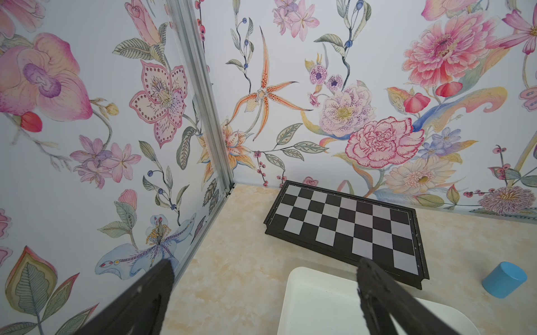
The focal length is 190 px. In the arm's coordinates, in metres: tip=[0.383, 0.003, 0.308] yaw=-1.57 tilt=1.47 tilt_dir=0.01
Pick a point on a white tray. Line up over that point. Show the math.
White tray: pixel (321, 308)
Where the gripper would land: below the picture
Error right in the picture ≈ 0.073 m
Error up in the picture ≈ 0.093 m
Picture right, in the arm's axes = (cos(yaw), sin(yaw)) = (cos(-1.57), sin(-1.57)) = (0.001, -1.000)
Picture up, in the arm's axes = (-sin(yaw), cos(yaw)) = (1.000, 0.001)
Move = error right × picture right + error up × picture up = 0.073 × (0.001, -1.000) + 0.093 × (1.000, 0.001) = (0.093, -0.073) m
Goal = tip + move = (0.383, 0.003) + (0.093, -0.073) = (0.476, -0.070) m
Length of the move = √(0.093² + (-0.073)²) = 0.118 m
Lined up before the move (within 0.02 m)? 0.118 ≥ 0.02, so no
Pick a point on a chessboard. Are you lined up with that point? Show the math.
Chessboard: pixel (349, 227)
Where the gripper would land: below the picture
Error right in the picture ≈ 0.162 m
Error up in the picture ≈ 0.222 m
Picture right, in the arm's axes = (cos(yaw), sin(yaw)) = (cos(-1.57), sin(-1.57)) = (0.001, -1.000)
Picture up, in the arm's axes = (-sin(yaw), cos(yaw)) = (1.000, 0.001)
Move = error right × picture right + error up × picture up = 0.162 × (0.001, -1.000) + 0.222 × (1.000, 0.001) = (0.222, -0.162) m
Goal = tip + move = (0.383, 0.003) + (0.222, -0.162) = (0.605, -0.159) m
Length of the move = √(0.222² + (-0.162)²) = 0.275 m
Lined up (within 0.02 m)? 0.275 ≥ 0.02, so no
